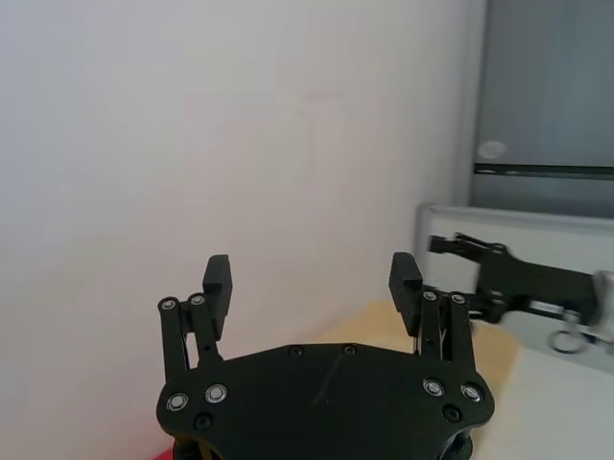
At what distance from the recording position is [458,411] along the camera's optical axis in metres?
0.103

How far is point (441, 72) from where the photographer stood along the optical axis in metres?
0.961

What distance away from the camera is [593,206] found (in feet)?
2.870

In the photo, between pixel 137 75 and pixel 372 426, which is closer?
pixel 372 426

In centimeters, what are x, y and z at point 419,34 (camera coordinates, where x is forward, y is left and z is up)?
(82.3, -25.0, 43.5)

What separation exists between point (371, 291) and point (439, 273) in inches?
7.06

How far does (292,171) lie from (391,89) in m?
0.341

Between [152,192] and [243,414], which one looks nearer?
[243,414]

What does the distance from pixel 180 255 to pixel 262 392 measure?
35.9 cm

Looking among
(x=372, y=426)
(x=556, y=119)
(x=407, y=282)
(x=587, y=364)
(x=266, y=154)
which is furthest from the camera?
(x=556, y=119)

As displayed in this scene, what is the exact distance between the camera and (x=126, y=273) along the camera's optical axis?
1.267ft

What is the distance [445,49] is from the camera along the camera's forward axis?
0.953 m

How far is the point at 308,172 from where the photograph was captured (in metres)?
0.610

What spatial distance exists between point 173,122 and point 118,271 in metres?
0.164

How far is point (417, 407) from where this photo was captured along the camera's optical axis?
0.103 metres

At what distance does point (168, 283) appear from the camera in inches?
17.00

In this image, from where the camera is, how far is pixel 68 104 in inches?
12.28

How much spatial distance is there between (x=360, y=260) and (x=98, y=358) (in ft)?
1.783

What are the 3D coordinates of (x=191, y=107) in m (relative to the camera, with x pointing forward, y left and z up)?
(0.410, 0.125, 0.135)

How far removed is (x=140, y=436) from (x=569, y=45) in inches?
43.78

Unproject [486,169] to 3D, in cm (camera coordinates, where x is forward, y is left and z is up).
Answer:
(99.0, -47.7, 16.5)

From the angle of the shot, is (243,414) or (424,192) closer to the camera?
(243,414)

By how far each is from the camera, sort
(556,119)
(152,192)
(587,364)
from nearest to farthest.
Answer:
(152,192)
(587,364)
(556,119)
